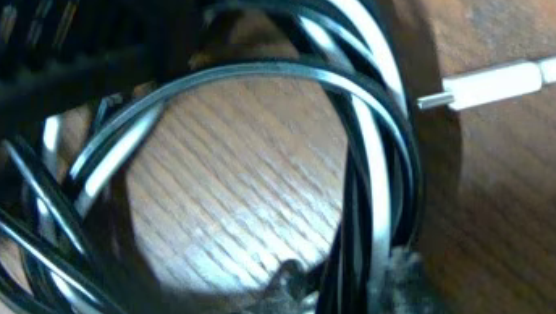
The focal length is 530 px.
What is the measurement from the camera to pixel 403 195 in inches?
3.99

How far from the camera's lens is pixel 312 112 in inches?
4.57

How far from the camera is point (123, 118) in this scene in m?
0.124

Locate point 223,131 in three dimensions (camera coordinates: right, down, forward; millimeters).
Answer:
(-12, -6, 123)

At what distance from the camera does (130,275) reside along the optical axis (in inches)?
5.12

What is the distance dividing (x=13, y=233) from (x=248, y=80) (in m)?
0.063

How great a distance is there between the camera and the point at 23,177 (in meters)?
0.128

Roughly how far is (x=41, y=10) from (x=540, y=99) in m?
0.091

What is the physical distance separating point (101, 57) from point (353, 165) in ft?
0.170

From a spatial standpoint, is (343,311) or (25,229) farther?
(25,229)

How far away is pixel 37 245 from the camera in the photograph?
0.125 metres

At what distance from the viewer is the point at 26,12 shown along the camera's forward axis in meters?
0.082

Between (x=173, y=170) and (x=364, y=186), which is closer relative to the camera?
(x=364, y=186)

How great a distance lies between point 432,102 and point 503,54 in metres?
0.018

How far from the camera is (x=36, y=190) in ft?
0.413

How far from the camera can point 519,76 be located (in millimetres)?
100

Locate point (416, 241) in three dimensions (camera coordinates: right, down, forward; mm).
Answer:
(28, 17, 105)

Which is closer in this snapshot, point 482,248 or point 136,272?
point 482,248

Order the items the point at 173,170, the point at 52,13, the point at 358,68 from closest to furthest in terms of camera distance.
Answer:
the point at 52,13, the point at 358,68, the point at 173,170

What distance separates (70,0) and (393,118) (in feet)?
0.196

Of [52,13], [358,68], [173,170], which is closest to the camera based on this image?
[52,13]

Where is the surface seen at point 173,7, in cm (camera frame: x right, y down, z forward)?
(-2.0, -2.9, 10.1)

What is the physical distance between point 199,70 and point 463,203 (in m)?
0.062
